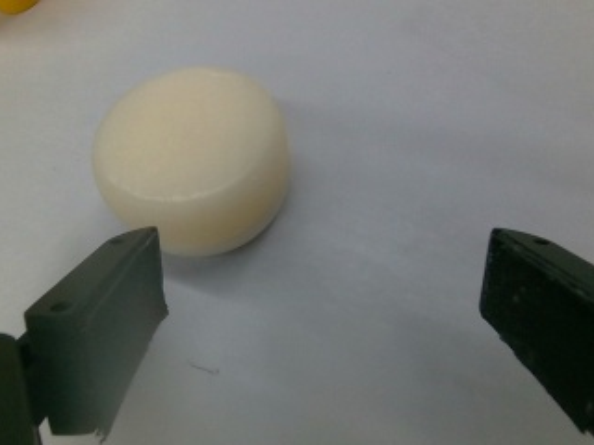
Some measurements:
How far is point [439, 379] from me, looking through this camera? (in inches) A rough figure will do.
The depth is 5 in.

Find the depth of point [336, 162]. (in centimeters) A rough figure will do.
Roughly 16 cm from the viewpoint.

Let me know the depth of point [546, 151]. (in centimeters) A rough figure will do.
It's 16 cm away.

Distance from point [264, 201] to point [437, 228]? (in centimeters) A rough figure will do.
Around 6 cm.

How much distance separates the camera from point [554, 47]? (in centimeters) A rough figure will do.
Roughly 19 cm from the viewpoint.

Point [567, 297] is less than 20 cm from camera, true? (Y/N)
Y

